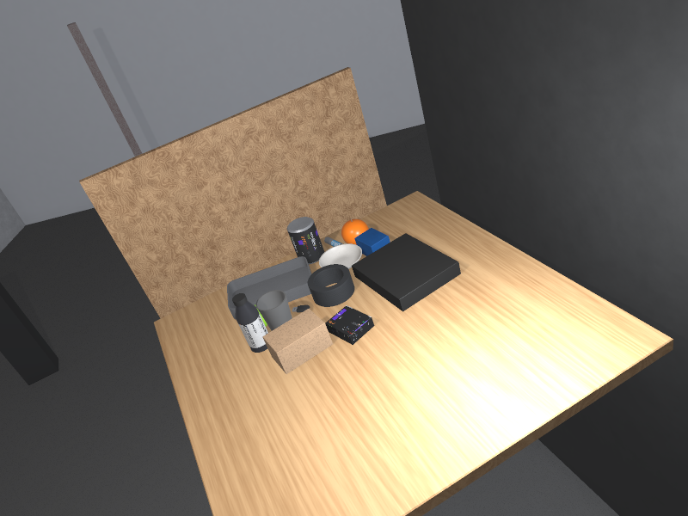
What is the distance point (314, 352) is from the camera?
1.20 metres

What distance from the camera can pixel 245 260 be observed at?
184.9 cm

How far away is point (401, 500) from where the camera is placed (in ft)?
2.90

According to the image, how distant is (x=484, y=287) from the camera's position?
124.1 centimetres

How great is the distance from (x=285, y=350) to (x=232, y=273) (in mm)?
745

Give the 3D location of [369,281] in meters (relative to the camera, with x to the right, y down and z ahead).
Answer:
(0.060, 0.056, 1.335)

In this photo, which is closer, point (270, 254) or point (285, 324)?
point (285, 324)

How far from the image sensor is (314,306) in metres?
1.35

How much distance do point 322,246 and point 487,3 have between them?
0.71 metres

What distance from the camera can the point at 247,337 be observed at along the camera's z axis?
124.7 centimetres

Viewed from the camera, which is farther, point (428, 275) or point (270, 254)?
point (270, 254)

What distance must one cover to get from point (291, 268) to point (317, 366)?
38.7cm

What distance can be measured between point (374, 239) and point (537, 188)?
0.41 metres

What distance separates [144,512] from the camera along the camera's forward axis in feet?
6.93

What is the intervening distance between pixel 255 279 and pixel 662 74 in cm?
101.9

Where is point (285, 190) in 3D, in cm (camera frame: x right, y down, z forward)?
(-19.0, -21.7, 180.8)

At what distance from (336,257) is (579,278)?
597 mm

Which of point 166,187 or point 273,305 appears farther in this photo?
point 166,187

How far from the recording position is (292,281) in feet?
4.79

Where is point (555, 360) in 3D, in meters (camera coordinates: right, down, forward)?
(0.387, 0.187, 1.024)

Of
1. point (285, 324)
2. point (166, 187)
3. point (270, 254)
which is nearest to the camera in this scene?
point (285, 324)

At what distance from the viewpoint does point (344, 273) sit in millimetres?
1347

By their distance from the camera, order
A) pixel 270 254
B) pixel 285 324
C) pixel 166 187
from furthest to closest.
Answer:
pixel 270 254
pixel 166 187
pixel 285 324
